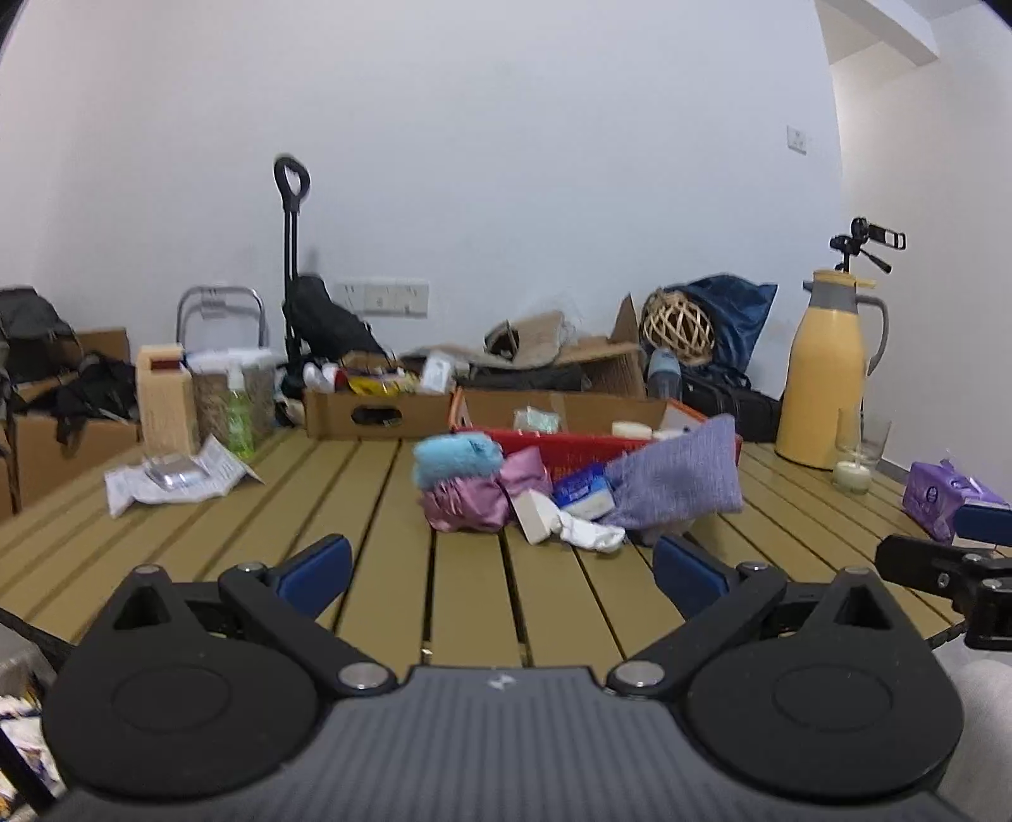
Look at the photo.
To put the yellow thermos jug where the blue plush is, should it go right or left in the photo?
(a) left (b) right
a
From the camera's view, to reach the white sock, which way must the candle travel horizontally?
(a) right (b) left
b
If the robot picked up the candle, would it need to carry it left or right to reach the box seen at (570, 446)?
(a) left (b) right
a
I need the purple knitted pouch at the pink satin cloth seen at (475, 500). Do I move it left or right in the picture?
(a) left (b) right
a
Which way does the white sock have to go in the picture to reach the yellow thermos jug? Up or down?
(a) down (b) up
b
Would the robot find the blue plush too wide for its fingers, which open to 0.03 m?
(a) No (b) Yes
b
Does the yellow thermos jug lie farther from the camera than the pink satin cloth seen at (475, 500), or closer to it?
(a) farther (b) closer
a
